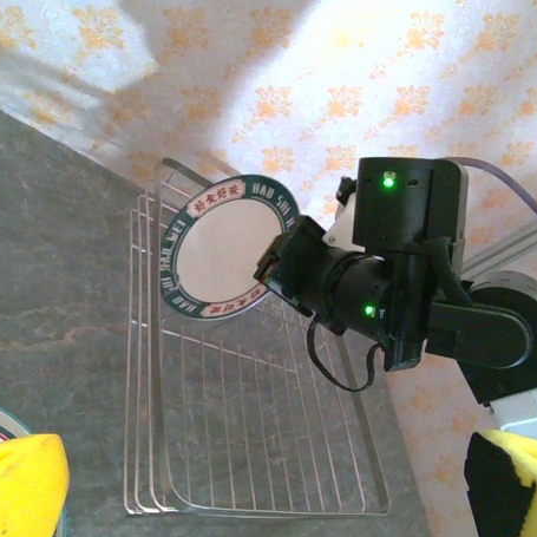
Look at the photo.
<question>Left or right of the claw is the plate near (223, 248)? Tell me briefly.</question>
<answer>Left, no doubt.</answer>
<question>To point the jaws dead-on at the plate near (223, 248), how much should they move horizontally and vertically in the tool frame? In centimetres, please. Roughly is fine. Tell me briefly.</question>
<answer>Move 4 cm to the left and 11 cm down.</answer>
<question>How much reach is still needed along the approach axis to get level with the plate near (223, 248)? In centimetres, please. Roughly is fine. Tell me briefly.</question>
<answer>Approx. 39 cm.</answer>
